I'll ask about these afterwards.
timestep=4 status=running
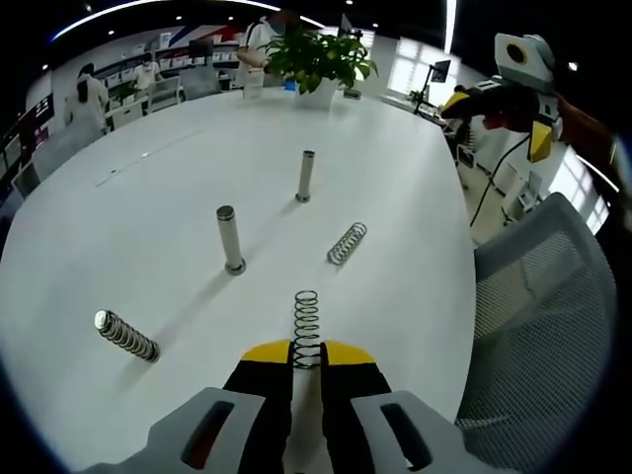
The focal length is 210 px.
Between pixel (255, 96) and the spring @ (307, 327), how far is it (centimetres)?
91.3
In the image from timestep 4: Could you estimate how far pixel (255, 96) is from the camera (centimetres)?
69.0
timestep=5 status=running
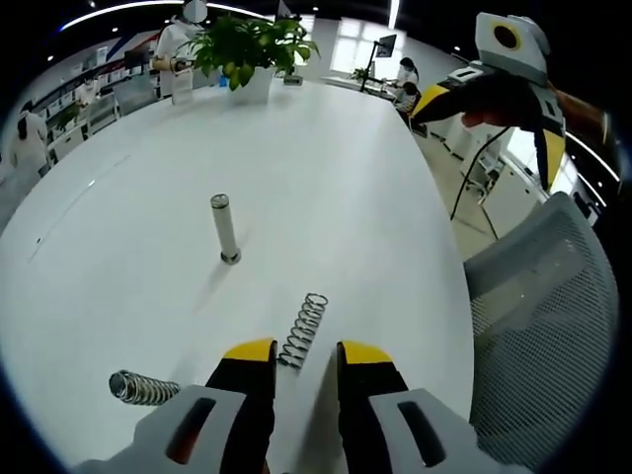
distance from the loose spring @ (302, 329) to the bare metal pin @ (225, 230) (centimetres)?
8.2
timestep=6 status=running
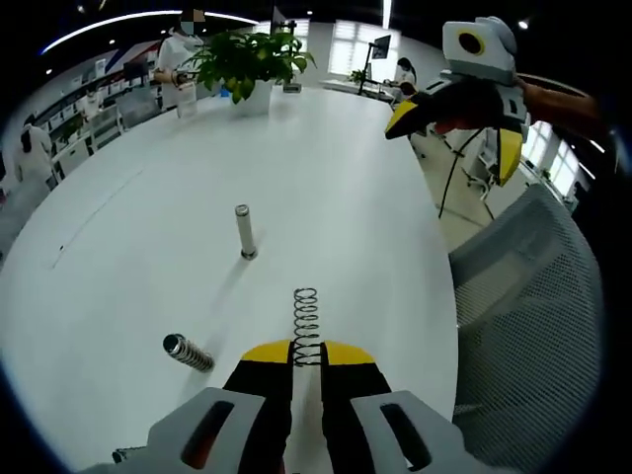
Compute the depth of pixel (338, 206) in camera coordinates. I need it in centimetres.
26.9
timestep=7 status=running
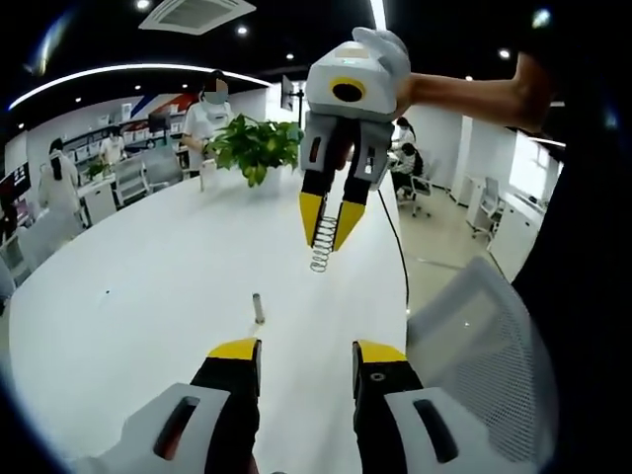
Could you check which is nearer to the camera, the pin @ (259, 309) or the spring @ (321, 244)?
spring
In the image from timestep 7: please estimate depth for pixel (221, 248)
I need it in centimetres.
47.6
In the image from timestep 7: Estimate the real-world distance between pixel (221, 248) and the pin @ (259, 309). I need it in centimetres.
24.9
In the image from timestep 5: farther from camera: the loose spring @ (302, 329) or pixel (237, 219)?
pixel (237, 219)
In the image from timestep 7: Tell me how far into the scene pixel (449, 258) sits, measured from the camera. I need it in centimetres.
189.7
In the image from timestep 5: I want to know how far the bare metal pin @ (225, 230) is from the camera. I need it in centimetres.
13.2
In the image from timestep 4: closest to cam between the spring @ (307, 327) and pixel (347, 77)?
spring @ (307, 327)
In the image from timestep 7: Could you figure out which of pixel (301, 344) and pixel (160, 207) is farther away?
pixel (160, 207)
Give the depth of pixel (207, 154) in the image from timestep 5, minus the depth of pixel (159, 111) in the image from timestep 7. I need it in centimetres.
-328.1
